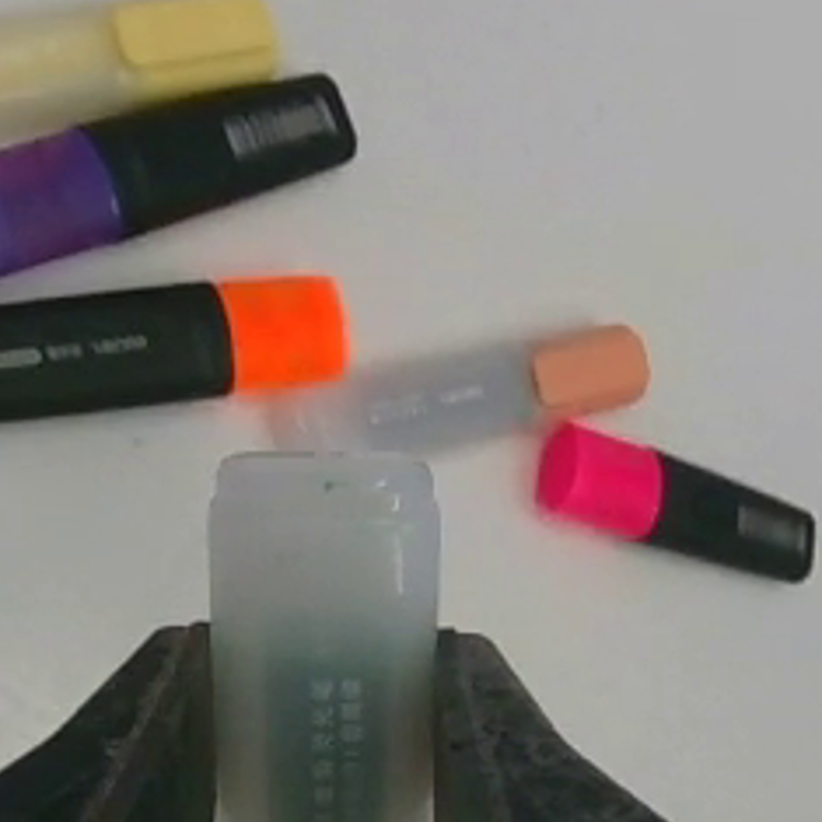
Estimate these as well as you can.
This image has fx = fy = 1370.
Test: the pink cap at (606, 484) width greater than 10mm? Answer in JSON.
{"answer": true}
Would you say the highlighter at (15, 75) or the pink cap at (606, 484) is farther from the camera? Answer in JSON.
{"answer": "pink cap"}
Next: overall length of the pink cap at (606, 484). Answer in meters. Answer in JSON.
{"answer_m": 0.035}
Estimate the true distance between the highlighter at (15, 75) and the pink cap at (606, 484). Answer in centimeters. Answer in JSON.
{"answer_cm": 18.1}
